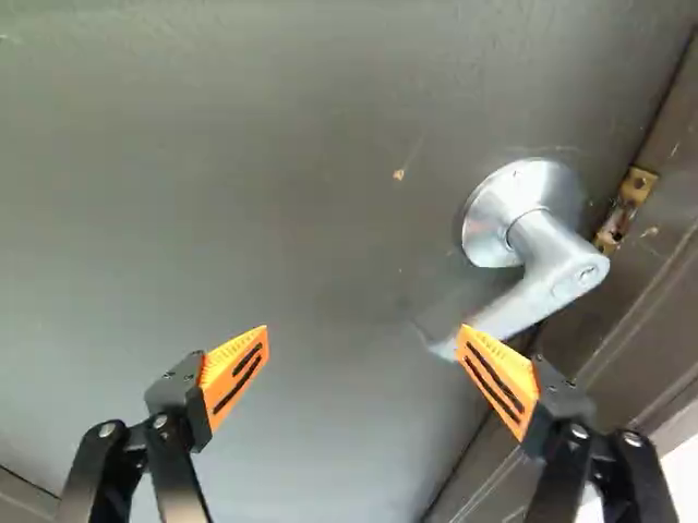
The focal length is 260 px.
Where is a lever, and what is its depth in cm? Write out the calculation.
Position in the image: (521, 215)
Edge pixels: (492, 173), (545, 316)
Span in pixels = √((545 - 492)² + (316 - 173)²) = 153 px
Actual span ≈ 9.4 cm
Depth = focal length × actual span / span in pixels = 260 × 9.4 / 153 = 16.0 cm
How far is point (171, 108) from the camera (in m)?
0.14
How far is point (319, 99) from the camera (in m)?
0.14
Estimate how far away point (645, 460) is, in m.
0.09
